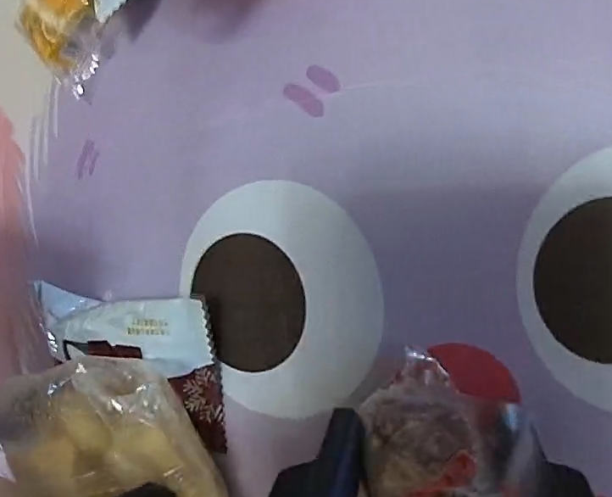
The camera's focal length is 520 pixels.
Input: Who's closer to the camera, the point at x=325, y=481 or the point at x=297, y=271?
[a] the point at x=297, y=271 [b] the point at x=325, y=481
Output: b
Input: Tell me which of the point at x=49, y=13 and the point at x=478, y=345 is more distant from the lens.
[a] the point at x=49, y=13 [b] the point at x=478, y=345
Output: a
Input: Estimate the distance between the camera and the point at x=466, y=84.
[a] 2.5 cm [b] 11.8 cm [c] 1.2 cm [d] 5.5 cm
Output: b
